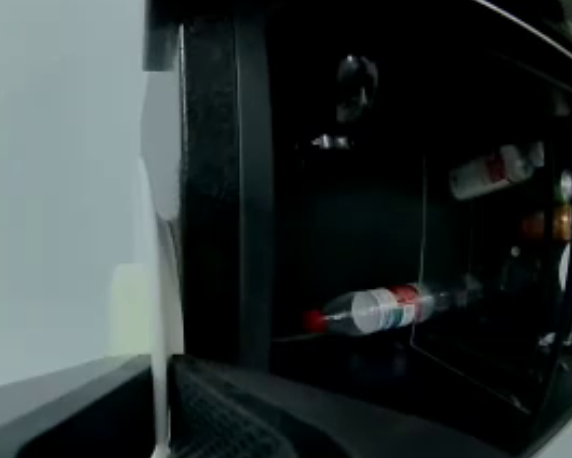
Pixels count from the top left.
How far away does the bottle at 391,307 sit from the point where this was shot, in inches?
19.3
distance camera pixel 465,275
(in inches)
24.3
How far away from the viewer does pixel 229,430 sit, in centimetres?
7.8
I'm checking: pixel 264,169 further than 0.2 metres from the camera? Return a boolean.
false
